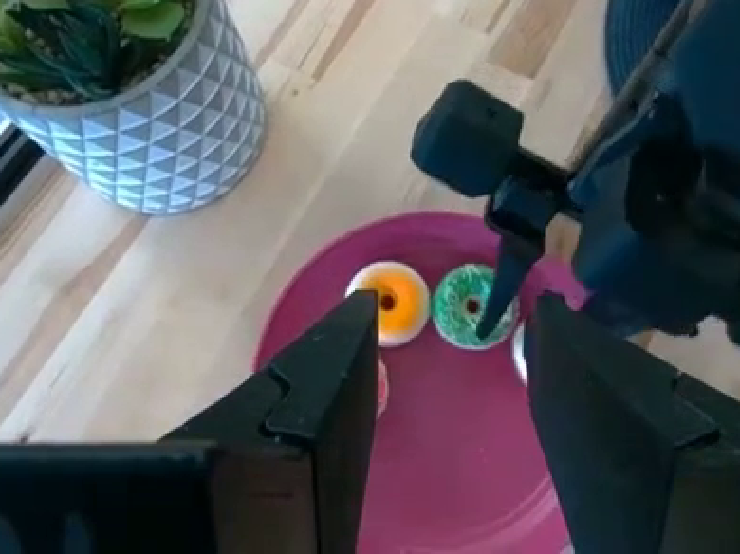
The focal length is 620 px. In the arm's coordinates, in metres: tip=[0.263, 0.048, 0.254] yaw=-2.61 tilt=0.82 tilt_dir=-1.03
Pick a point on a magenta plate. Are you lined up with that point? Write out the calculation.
Magenta plate: at (462, 498)
Spot straight below the gripper: (431, 465)
Offset right in the picture ~ 0.016 m
Offset up in the picture ~ -0.016 m
Picture right, in the arm's axes = (cos(yaw), sin(yaw)) = (cos(-2.61), sin(-2.61)) = (-0.862, -0.507)
Picture up, in the arm's axes = (-sin(yaw), cos(yaw)) = (0.507, -0.862)
Move = offset right * picture right + offset up * picture up = 0.016 * (-0.862, -0.507) + (-0.016) * (0.507, -0.862) = (-0.022, 0.006) m
Goal = tip + move = (0.263, 0.048) + (-0.022, 0.006) = (0.241, 0.054) m
Distance to move = sqrt((-0.022)**2 + 0.006**2) = 0.023 m
Lined up (within 0.02 m)? 0.023 >= 0.02, so no
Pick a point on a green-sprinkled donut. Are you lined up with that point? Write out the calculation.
Green-sprinkled donut: at (462, 295)
Spot straight below the gripper: (431, 465)
Offset right in the picture ~ 0.019 m
Offset up in the picture ~ 0.091 m
Picture right, in the arm's axes = (cos(yaw), sin(yaw)) = (cos(-2.61), sin(-2.61)) = (-0.862, -0.507)
Picture up, in the arm's axes = (-sin(yaw), cos(yaw)) = (0.507, -0.862)
Move = offset right * picture right + offset up * picture up = 0.019 * (-0.862, -0.507) + 0.091 * (0.507, -0.862) = (0.030, -0.088) m
Goal = tip + move = (0.263, 0.048) + (0.030, -0.088) = (0.293, -0.040) m
Distance to move = sqrt(0.030**2 + (-0.088)**2) = 0.093 m
Lined up (within 0.02 m)? 0.093 >= 0.02, so no
